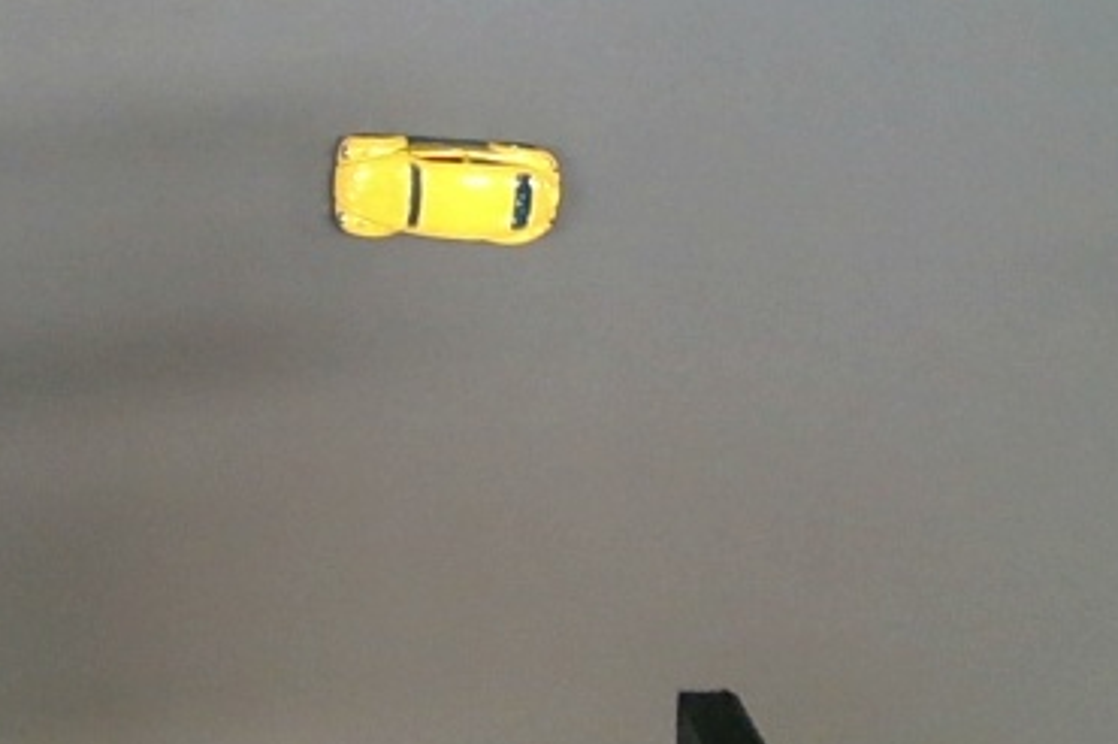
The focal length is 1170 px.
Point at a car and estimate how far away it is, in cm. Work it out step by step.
Pixel: (445, 192)
Edge pixels: (330, 182), (559, 197)
Apparent size = sqrt((559 - 330)^2 + (197 - 182)^2) = 229 px
Actual size ≈ 10.8 cm
Distance = focal length * actual size / apparent size = 1170 * 10.8 / 229 = 55.2 cm
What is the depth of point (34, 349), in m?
0.59
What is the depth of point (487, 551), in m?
0.62
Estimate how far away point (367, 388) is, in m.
0.60
